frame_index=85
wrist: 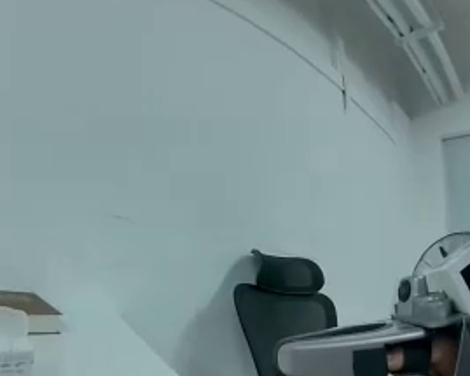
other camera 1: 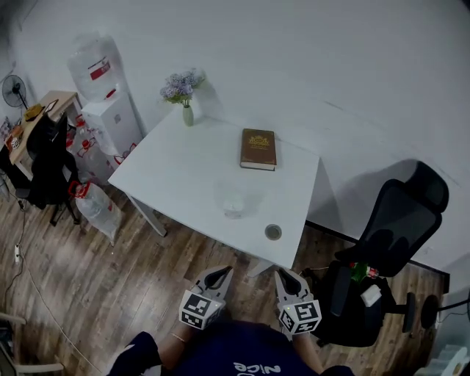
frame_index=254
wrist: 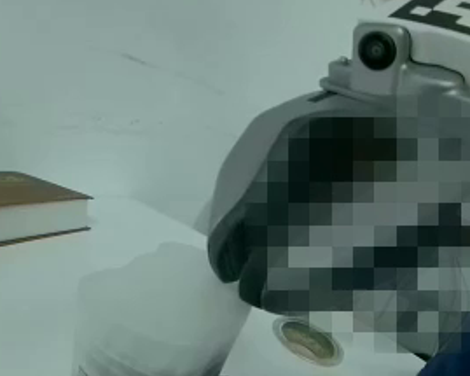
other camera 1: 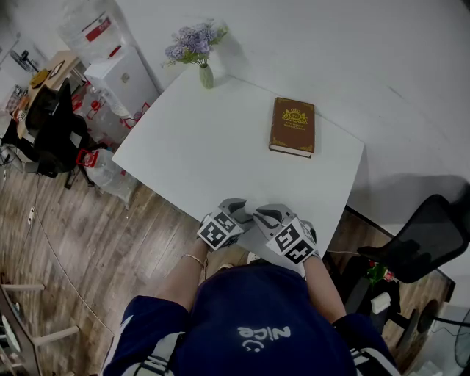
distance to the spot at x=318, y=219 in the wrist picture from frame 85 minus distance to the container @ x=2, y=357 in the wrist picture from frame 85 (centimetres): 128.7
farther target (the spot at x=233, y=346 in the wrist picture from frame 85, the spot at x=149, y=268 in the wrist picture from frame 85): spot at x=233, y=346 in the wrist picture from frame 85
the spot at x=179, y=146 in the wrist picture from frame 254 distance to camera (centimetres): 71.9
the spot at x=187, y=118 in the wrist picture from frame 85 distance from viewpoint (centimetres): 103.0
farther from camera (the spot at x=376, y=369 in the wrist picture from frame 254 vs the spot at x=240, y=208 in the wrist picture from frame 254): spot at x=376, y=369 in the wrist picture from frame 254
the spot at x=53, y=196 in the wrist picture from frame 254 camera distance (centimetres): 28.3
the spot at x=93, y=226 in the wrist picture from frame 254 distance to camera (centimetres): 35.2
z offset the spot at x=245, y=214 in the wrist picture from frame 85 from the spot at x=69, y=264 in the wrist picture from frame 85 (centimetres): 47.0
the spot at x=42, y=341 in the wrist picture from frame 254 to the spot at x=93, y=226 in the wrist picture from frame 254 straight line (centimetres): 25.6
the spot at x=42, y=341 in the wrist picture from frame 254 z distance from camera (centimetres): 11.7
